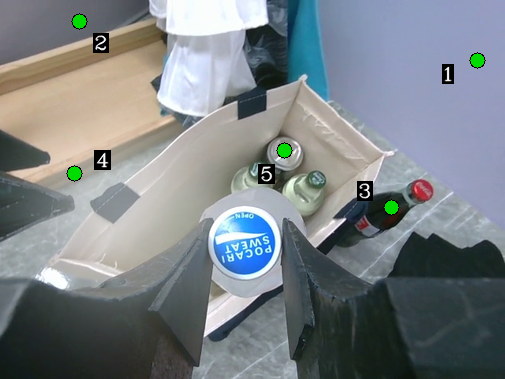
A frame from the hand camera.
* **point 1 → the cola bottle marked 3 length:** 28.0 centimetres.
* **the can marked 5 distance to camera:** 46.5 centimetres.
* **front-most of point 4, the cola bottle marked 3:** The cola bottle marked 3.
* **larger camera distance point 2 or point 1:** Point 2.
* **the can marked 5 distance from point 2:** 51.6 centimetres.
